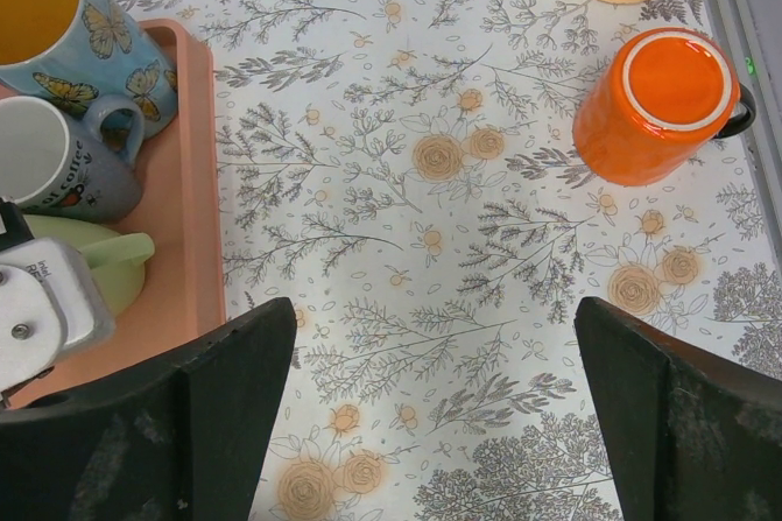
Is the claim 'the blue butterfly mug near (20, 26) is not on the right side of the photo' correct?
Yes.
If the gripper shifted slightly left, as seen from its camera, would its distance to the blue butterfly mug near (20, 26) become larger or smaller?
Smaller.
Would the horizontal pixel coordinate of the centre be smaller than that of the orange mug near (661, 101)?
Yes.
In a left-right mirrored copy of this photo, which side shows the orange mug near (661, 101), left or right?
Left.
